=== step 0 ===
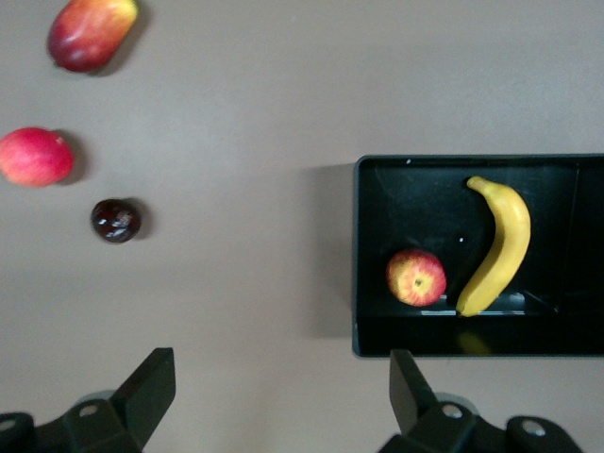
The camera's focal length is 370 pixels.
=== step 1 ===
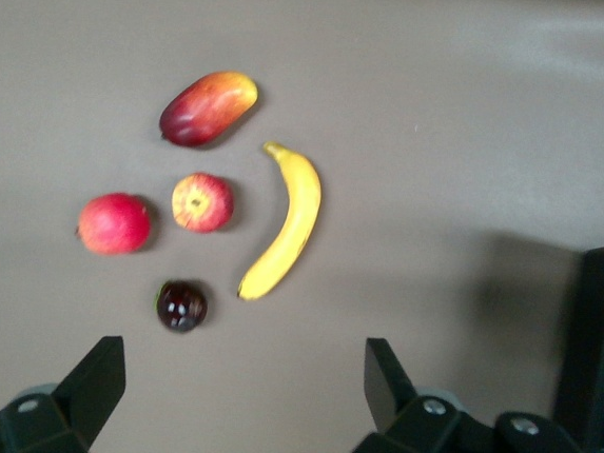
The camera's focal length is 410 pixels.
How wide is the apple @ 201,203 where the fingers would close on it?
6.6 centimeters
